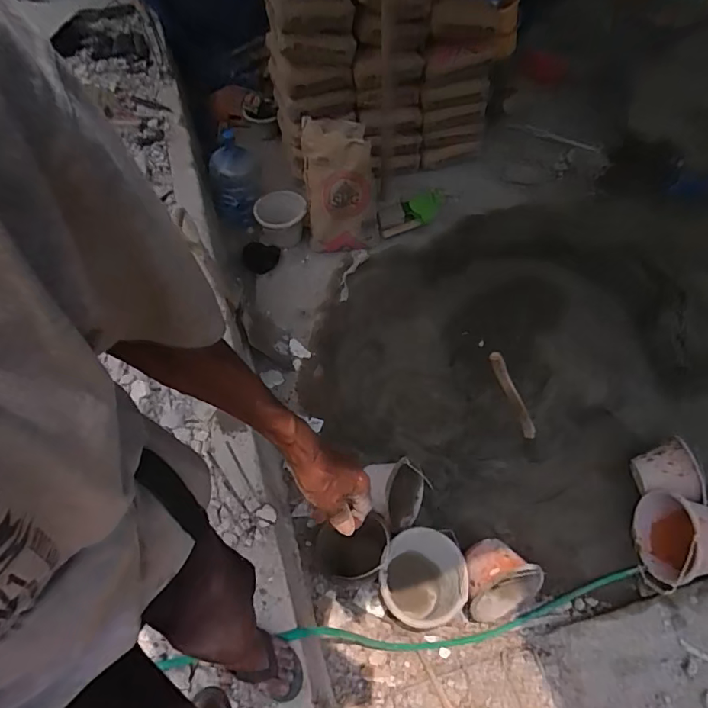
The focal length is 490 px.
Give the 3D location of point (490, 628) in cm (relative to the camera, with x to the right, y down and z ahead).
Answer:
(43.4, 87.4, 152.5)

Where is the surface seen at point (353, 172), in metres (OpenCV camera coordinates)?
(-0.002, -0.816, 2.281)

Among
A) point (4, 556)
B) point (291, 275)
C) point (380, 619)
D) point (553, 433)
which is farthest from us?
point (291, 275)

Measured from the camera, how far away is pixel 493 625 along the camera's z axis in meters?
1.53

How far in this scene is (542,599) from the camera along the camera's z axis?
1.55m

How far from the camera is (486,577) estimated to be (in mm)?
1430

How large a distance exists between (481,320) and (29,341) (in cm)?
206.9

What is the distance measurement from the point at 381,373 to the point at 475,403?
43.6 centimetres

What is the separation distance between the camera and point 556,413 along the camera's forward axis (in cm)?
194.2

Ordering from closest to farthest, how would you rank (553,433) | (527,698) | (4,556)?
(4,556)
(527,698)
(553,433)

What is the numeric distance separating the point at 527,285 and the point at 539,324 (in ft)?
0.60

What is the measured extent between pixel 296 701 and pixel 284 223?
2.04m

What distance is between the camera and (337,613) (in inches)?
61.23

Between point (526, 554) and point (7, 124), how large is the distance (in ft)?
5.95

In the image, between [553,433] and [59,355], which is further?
[553,433]

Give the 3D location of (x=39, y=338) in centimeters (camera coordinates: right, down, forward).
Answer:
(-12.4, -0.6, 19.2)

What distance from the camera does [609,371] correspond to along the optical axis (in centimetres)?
203.6

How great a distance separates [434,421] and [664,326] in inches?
41.00

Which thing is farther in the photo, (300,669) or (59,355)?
(300,669)

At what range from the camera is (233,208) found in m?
2.67

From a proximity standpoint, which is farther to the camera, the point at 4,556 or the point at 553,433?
the point at 553,433

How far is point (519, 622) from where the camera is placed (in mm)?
1524

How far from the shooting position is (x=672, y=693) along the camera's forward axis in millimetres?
1346
